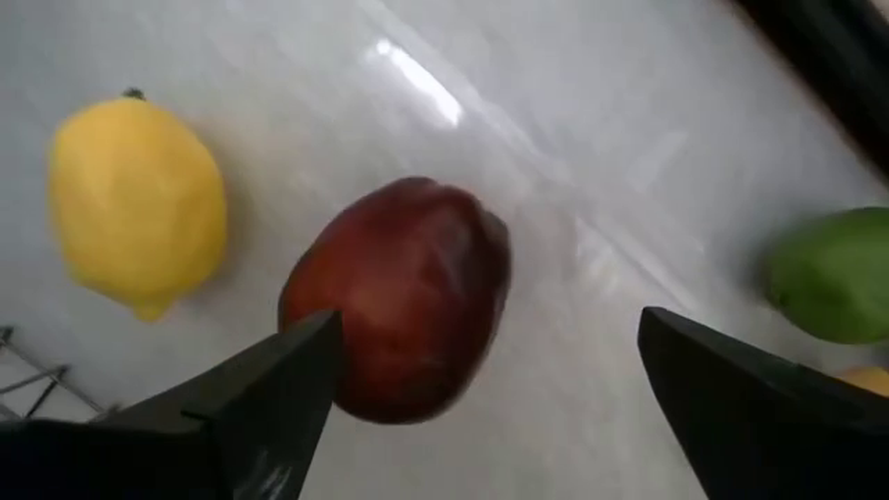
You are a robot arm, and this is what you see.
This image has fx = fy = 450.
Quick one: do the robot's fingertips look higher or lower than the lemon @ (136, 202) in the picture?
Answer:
The robot's fingertips are lower in the picture.
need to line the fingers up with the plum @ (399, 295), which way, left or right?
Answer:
I'd say left.
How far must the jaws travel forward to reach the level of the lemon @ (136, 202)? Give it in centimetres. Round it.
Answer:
3 cm in the pointing direction.
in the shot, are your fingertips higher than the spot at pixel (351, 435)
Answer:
Yes.
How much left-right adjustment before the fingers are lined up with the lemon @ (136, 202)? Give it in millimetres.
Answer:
Looks like 101 mm to the left.
